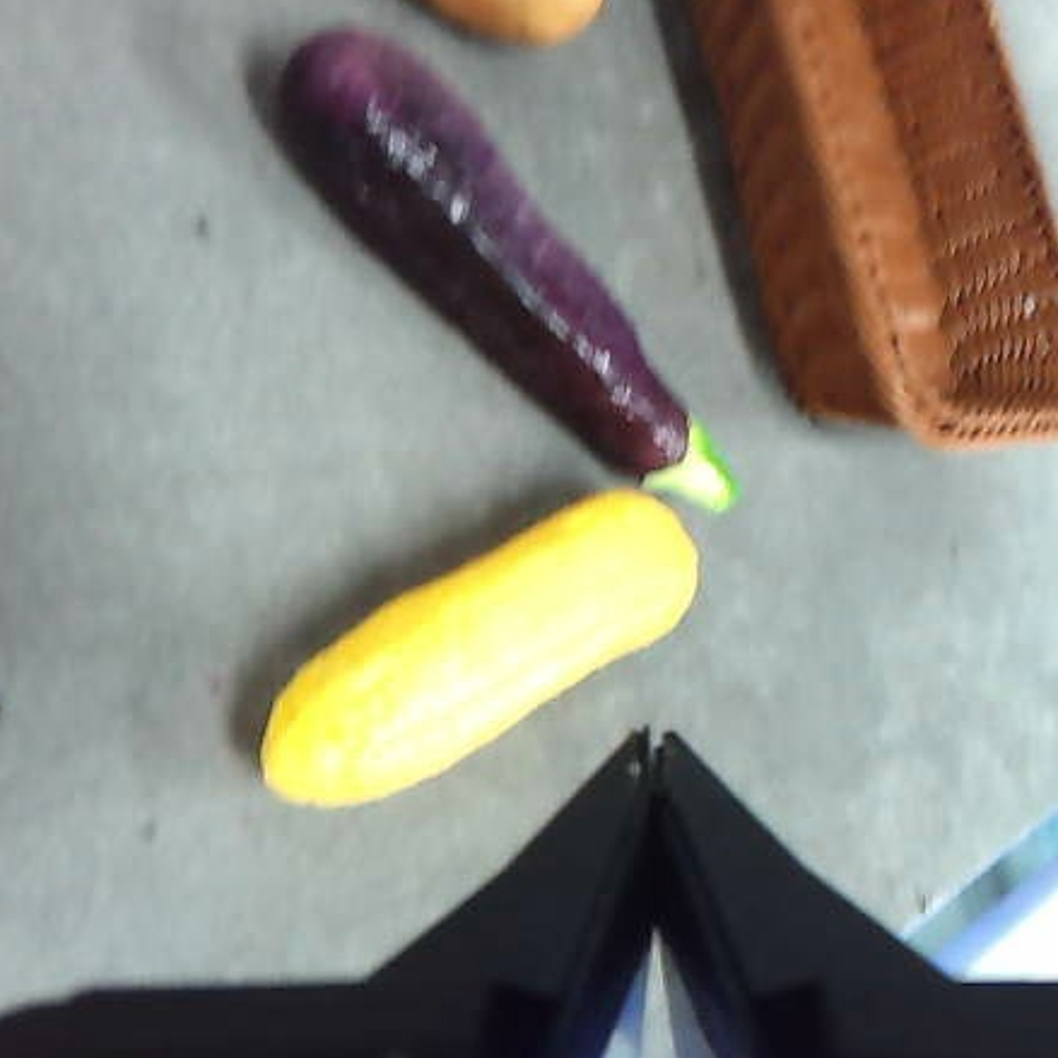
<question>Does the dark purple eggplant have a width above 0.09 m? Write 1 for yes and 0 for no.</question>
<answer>0</answer>
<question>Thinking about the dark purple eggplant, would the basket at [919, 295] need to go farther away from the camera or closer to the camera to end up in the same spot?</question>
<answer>Closer.</answer>
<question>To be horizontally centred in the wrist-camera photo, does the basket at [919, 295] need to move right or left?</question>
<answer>Left.</answer>
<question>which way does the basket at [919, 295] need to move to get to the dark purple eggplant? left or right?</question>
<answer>Left.</answer>
